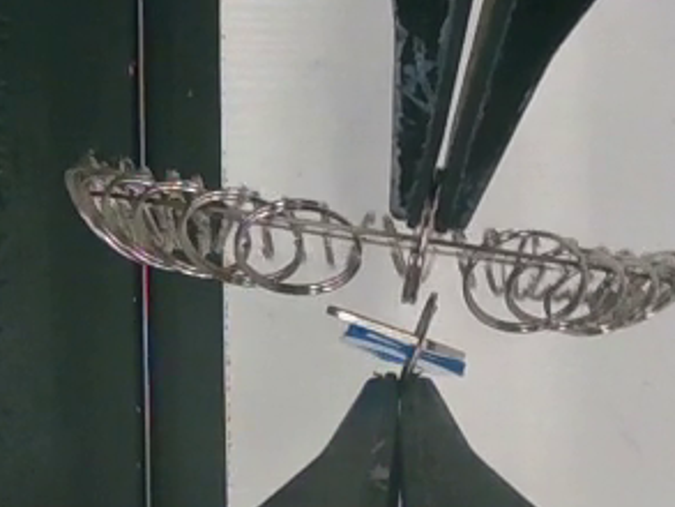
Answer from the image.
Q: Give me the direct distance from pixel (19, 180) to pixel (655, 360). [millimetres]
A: 299
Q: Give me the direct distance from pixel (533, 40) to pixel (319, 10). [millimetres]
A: 314
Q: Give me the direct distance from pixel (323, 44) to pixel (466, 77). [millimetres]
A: 296
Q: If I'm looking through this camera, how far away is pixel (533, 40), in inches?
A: 4.5
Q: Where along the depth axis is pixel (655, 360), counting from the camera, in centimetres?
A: 40.7
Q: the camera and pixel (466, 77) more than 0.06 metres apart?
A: Yes.
